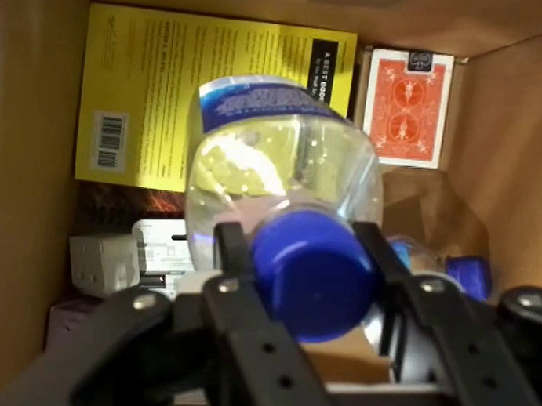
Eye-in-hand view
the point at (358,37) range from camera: 46.2 cm
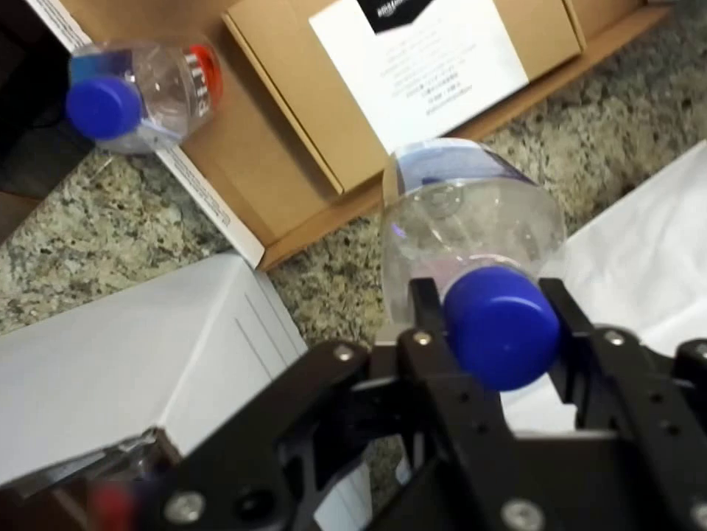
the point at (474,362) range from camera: 14.2 cm
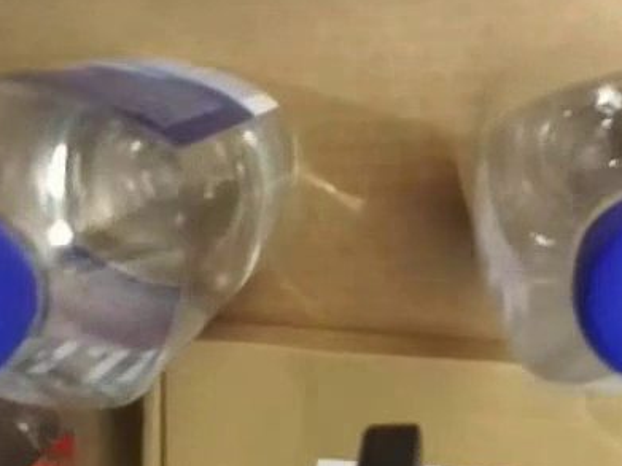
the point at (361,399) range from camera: 36.0 cm
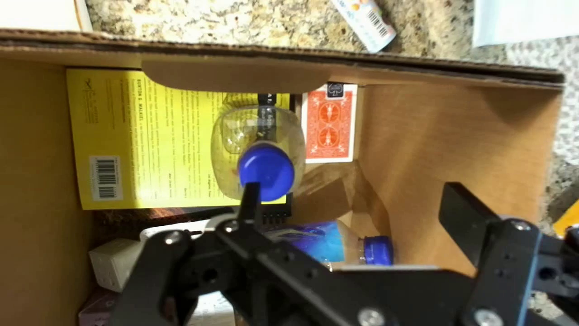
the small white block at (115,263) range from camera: 33.6 cm
